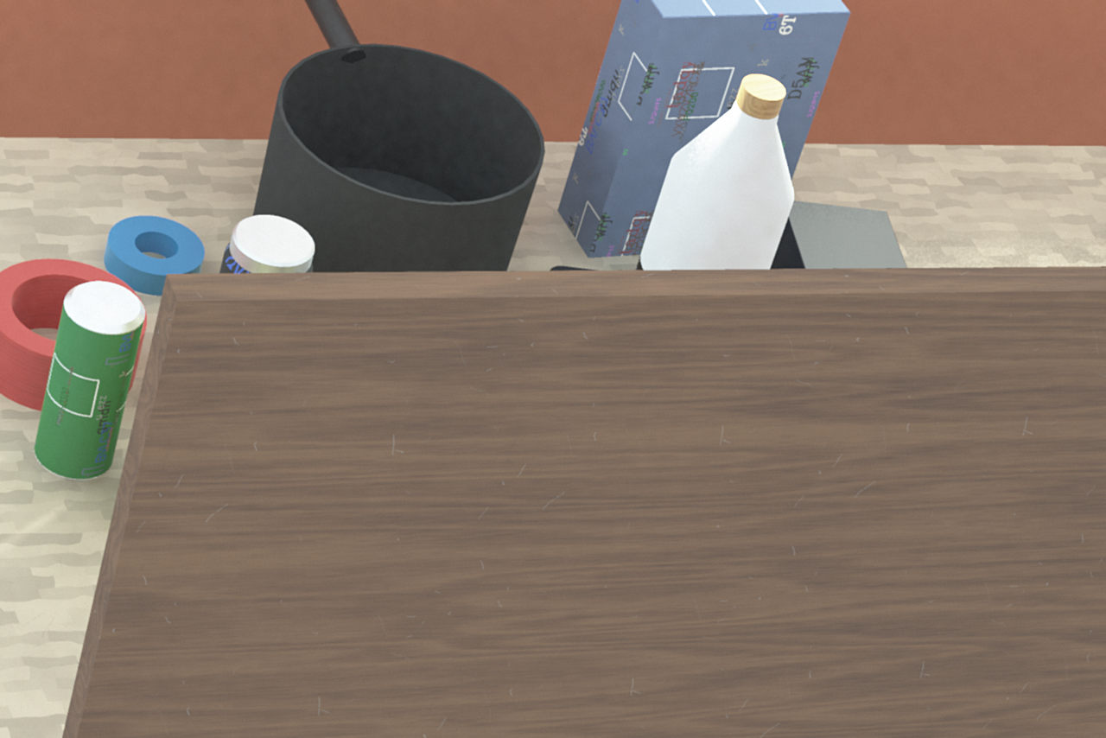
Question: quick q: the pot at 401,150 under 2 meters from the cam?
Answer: No

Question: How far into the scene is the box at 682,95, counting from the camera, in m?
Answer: Depth: 2.63 meters.

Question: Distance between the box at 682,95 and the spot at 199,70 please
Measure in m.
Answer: About 0.44 meters apart.

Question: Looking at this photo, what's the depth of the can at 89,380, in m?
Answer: 2.30 meters.

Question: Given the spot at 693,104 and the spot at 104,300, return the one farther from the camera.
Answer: The spot at 693,104.

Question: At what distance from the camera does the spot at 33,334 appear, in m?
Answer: Looks like 2.39 meters.

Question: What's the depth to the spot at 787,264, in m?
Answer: 2.63 meters or so.

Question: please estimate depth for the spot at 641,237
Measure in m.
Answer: It's 2.71 meters away.

